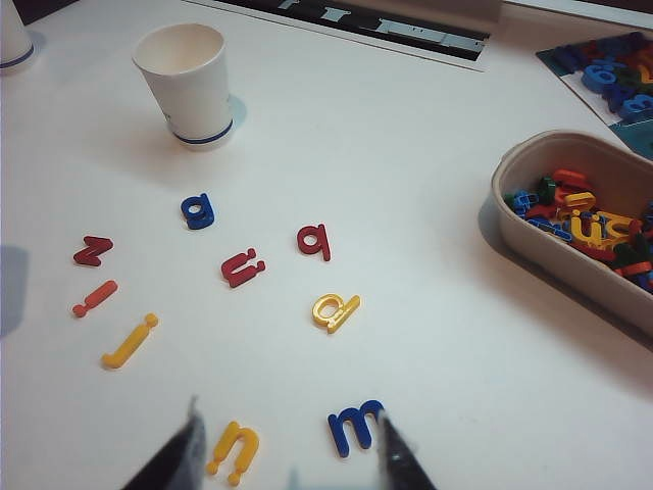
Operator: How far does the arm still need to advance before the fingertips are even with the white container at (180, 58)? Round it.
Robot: ~36 centimetres
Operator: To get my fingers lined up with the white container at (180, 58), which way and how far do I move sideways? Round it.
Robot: 13 centimetres left
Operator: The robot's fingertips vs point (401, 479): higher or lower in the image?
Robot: higher
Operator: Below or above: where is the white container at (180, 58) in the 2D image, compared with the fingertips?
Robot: above
